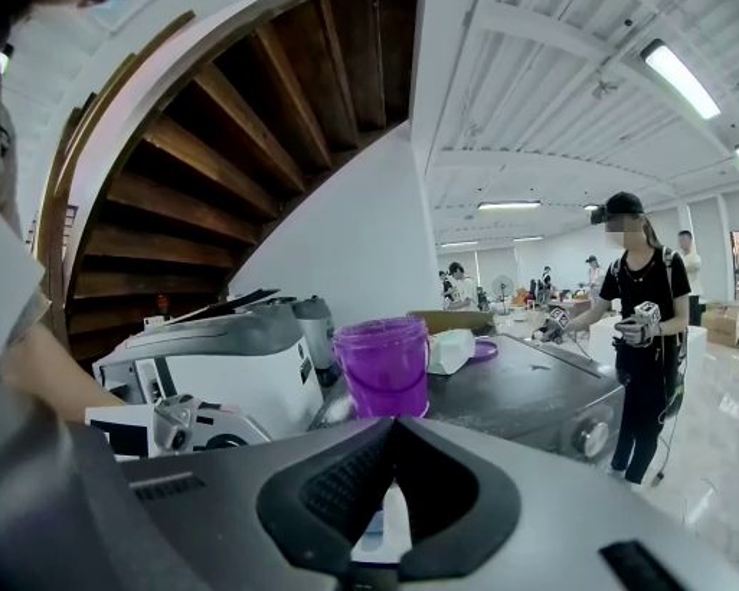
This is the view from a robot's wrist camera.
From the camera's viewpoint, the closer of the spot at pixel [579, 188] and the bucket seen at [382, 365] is the bucket seen at [382, 365].
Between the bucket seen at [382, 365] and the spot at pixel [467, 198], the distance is 392 cm.
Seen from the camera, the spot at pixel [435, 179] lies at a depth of 281 cm.
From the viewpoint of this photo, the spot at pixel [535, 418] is 24 cm away.
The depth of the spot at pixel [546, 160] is 205 cm.
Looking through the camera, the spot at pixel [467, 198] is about 337 cm away.
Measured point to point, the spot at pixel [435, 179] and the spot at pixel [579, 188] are 278 cm apart.
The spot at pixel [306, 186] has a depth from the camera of 163 cm.
